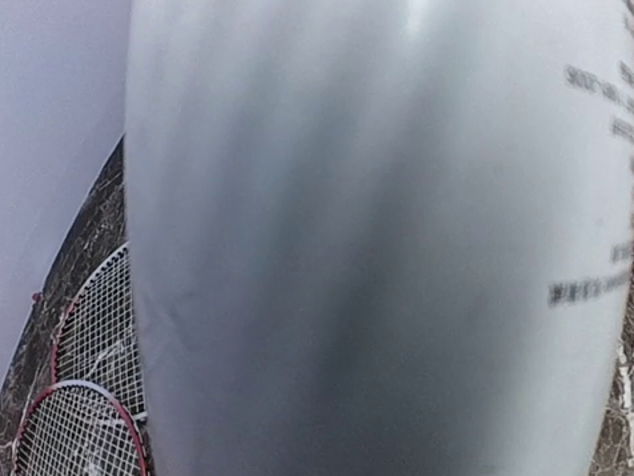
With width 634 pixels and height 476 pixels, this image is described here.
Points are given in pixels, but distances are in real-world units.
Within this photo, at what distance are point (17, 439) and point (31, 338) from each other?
0.131 metres

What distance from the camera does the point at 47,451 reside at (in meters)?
0.374

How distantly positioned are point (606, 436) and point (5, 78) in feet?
2.314

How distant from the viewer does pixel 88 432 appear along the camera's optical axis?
13.97 inches

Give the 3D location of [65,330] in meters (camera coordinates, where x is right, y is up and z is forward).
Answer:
(-0.282, -0.098, 0.453)

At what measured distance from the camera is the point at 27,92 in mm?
508

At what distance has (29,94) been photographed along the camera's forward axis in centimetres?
51.3

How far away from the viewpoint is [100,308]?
43.8 centimetres

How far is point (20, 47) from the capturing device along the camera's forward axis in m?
0.488

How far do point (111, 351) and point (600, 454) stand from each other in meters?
0.409

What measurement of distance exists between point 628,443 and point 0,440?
622 millimetres

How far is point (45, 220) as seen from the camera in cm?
55.6

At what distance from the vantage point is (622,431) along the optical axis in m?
0.194

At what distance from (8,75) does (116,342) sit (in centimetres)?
38.6

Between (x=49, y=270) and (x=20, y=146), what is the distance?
0.169 metres

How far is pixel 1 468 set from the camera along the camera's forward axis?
1.324ft

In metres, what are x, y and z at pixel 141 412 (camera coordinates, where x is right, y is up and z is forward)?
(-0.149, -0.144, 0.347)

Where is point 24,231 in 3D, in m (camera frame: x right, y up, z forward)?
(-0.392, 0.015, 0.529)
